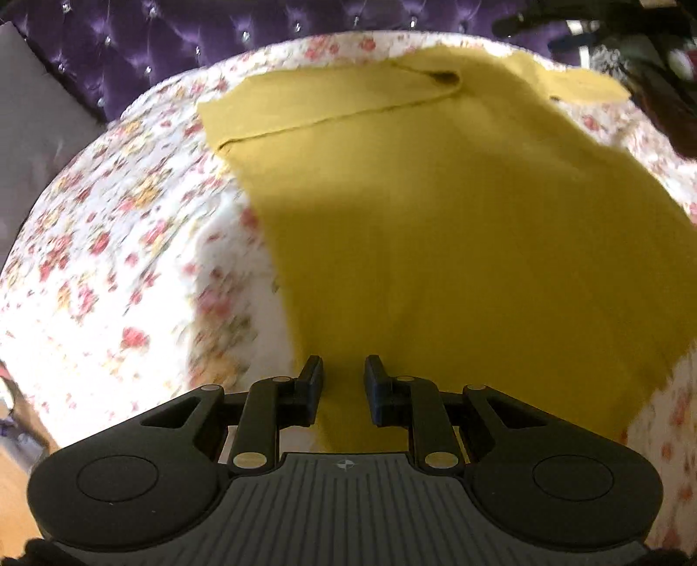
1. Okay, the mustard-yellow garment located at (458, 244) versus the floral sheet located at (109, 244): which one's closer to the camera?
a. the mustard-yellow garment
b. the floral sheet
a. the mustard-yellow garment
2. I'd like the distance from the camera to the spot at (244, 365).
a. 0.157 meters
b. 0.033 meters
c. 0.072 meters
a. 0.157 meters
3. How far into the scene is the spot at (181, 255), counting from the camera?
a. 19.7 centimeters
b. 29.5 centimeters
a. 19.7 centimeters
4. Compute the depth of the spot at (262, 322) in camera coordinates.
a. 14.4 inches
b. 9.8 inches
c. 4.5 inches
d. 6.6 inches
d. 6.6 inches
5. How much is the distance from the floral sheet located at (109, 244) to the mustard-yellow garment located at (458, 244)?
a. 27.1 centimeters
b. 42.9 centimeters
a. 27.1 centimeters
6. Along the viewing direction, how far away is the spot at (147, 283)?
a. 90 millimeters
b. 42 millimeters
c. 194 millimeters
c. 194 millimeters
